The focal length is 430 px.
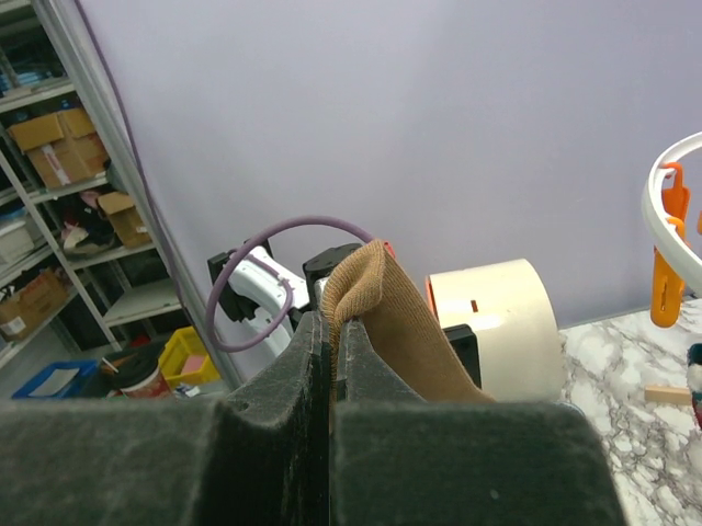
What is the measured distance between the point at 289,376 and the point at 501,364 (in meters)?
0.607

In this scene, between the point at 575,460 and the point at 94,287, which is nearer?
the point at 575,460

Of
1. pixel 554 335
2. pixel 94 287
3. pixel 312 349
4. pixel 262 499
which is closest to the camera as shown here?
pixel 262 499

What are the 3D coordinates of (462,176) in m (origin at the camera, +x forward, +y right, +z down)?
(0.810, 0.204, -0.168)

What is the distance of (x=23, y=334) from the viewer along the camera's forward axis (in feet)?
6.807

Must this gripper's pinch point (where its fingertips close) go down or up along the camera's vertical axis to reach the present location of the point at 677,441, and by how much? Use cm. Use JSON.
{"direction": "down", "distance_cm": 24.1}

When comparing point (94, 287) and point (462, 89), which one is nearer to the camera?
point (462, 89)

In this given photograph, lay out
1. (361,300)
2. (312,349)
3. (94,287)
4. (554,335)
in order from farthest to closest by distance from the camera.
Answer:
(94,287)
(554,335)
(361,300)
(312,349)

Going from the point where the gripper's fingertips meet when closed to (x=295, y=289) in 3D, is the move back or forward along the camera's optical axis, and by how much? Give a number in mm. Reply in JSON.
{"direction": "forward", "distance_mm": 370}

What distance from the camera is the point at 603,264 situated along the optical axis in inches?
35.53

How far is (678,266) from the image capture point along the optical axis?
238 mm

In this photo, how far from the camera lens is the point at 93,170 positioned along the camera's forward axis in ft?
6.837

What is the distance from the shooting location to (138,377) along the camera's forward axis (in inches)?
33.40

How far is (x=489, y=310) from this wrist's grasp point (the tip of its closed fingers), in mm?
538

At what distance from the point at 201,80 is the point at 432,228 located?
49.5 centimetres

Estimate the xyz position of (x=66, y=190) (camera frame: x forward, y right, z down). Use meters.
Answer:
(2.112, -1.431, -0.378)

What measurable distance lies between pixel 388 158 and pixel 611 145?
0.418m

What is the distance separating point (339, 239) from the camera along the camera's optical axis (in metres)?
0.854

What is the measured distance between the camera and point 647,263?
0.905 m

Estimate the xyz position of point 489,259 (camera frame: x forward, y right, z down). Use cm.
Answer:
(88.7, 27.9, -1.4)

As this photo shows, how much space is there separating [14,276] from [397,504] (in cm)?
269.4

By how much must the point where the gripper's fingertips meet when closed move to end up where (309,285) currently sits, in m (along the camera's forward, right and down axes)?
(0.258, -0.036, -0.001)

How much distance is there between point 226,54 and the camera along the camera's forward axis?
0.704m

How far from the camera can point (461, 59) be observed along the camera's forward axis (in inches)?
28.41

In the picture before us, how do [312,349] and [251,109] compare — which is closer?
[312,349]

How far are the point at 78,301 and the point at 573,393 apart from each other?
2.829 m

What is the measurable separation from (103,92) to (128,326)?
2.427 m
